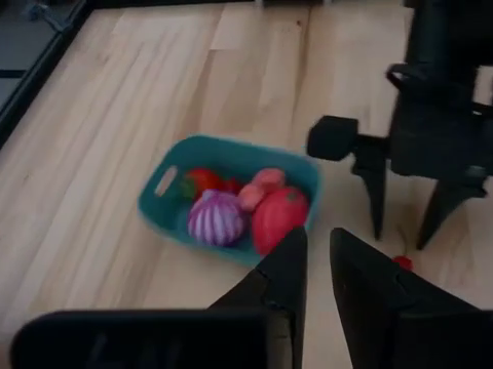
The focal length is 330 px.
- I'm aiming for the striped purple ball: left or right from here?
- I'm going with left.
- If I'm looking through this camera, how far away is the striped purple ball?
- 30.3 centimeters from the camera.
